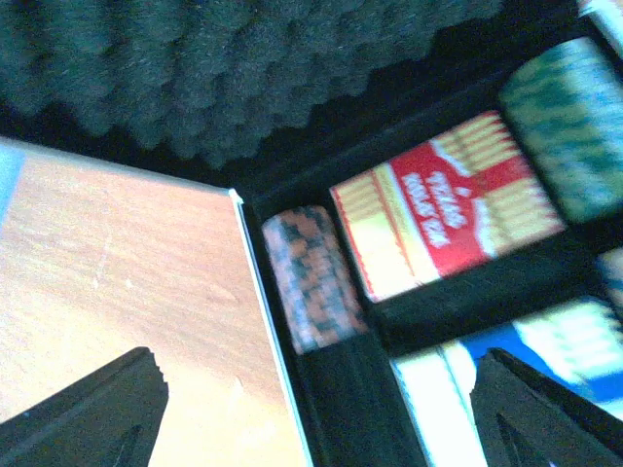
Can you tell me whether pixel (240,445) or the blue-yellow card box @ (545,360) is closer to the camera?
=> blue-yellow card box @ (545,360)
Can you tell me whether pixel (170,364) or pixel (402,295) is closer to the camera?
=> pixel (402,295)
Can you tell me whether the red card box @ (448,219) or pixel (247,367) is closer to the camera?
=> red card box @ (448,219)
